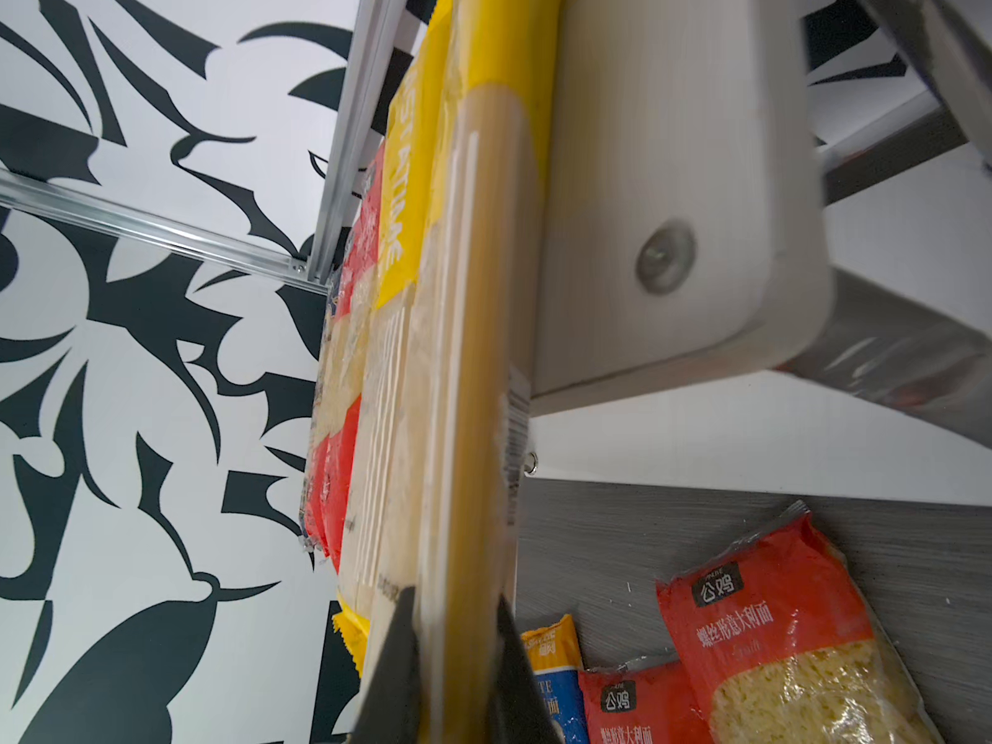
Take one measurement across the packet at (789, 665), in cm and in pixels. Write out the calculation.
Physical span: about 15.7 cm
Opposite edges: (704, 714), (875, 618)
Span in the image = sqrt((875 - 704)^2 + (714 - 618)^2) = 196 px
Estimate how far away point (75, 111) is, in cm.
45.0
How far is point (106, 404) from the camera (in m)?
0.567
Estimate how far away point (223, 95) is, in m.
0.416
